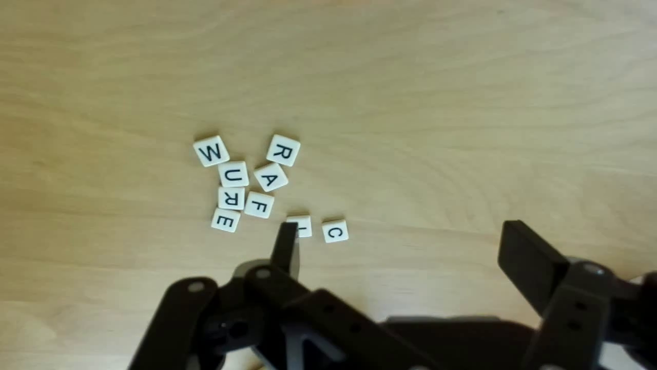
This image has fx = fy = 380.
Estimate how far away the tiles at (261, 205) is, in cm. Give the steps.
Real span ≈ 1.9 cm
Endpoints: (246, 201), (271, 208)
Apparent span = sqrt((271 - 246)^2 + (208 - 201)^2) = 26 px
Distance = focal length * real span / apparent span = 380 * 1.9 / 26 = 27.8 cm
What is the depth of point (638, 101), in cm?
25.6
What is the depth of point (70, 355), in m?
0.37
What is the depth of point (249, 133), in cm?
25.0
